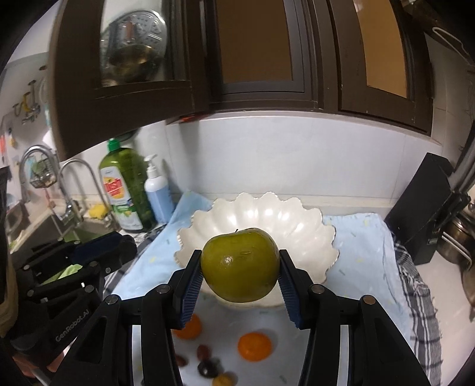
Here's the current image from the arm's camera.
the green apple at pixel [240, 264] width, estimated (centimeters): 4.5
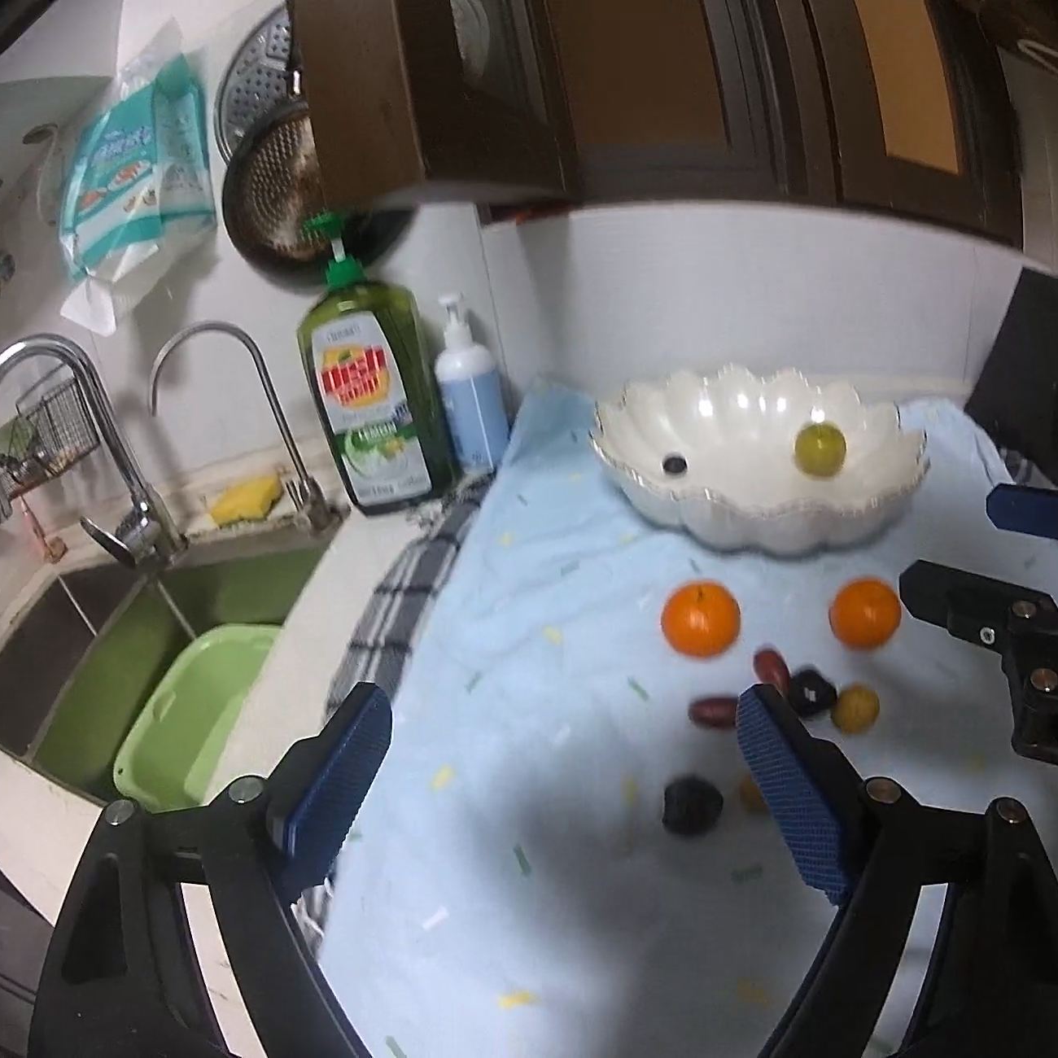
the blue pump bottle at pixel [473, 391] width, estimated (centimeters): 6.0
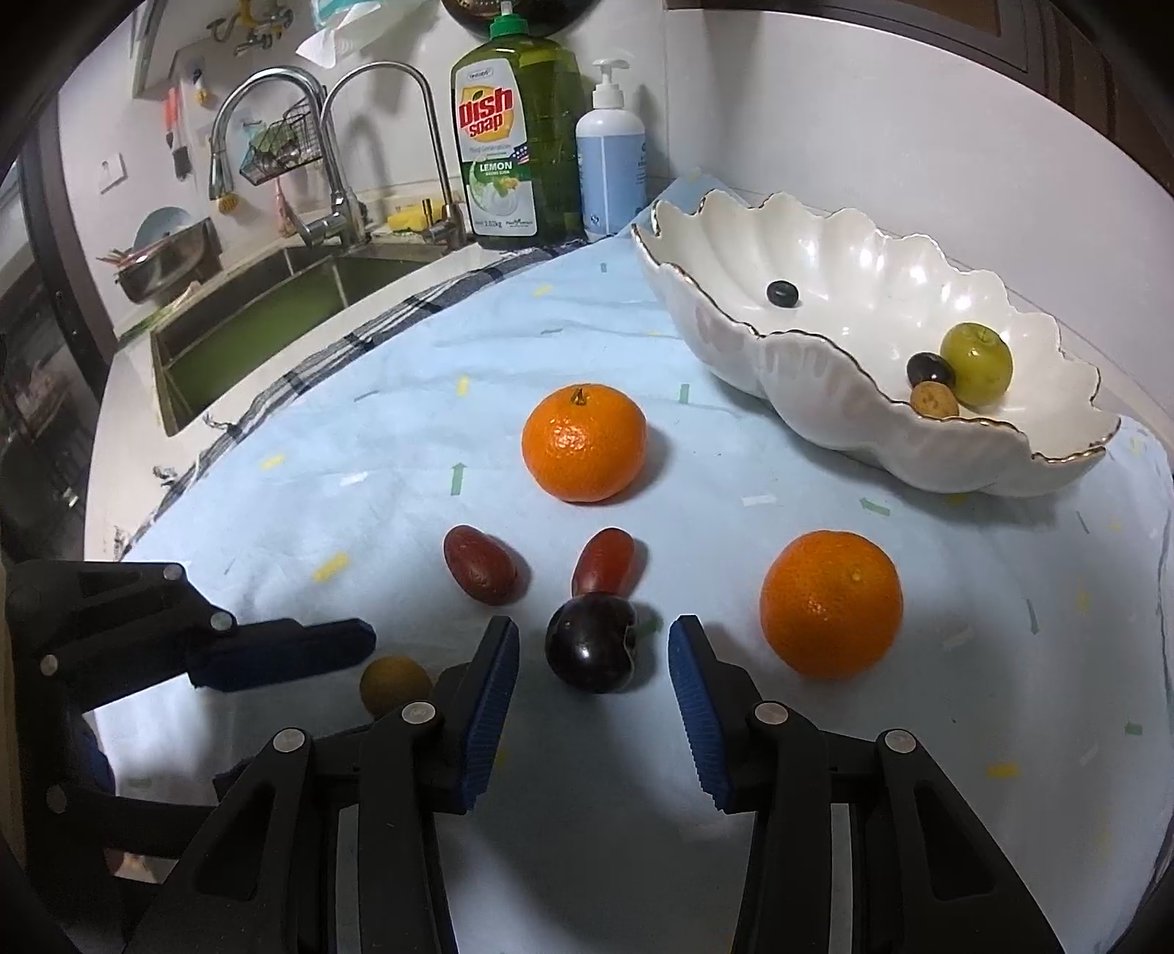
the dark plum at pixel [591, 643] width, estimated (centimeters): 2.5
